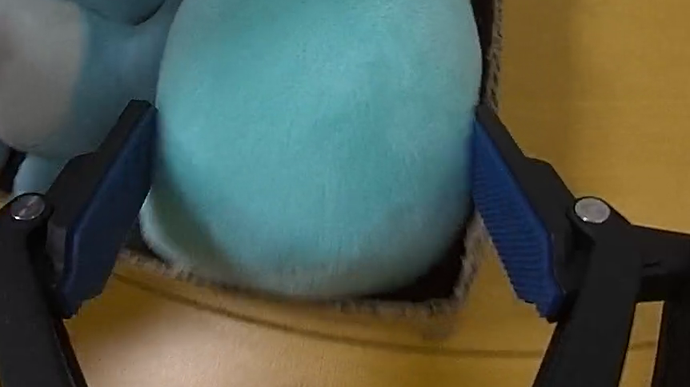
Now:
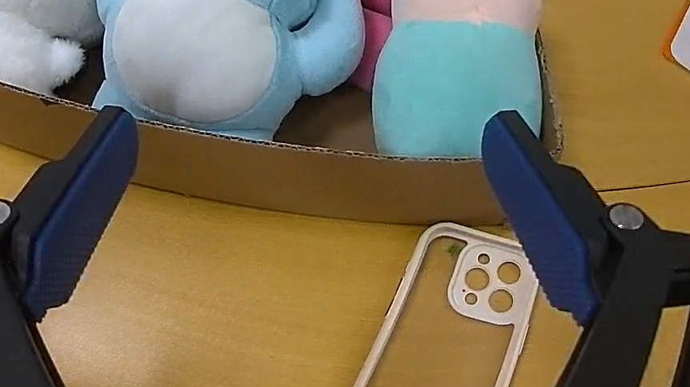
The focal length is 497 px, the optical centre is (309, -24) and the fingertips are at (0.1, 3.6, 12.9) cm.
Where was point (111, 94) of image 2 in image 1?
out of view
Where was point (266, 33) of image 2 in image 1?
[70, 33]
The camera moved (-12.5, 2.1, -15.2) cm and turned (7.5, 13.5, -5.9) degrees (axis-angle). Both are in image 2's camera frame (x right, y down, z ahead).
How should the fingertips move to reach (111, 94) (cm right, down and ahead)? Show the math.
Match in image 1: out of view, so can't triangulate
Depth ≈ 29.1 cm
Right of the camera ≈ -12.5 cm
Down from the camera ≈ 7.5 cm
From the fingertips = (right, down, depth) − fingertips = (-12.5, 7.5, 29.1) − (0.1, 3.6, 12.9) = (-12.6, 3.9, 16.2) cm
If I closed now, would that point be between the fingertips? no
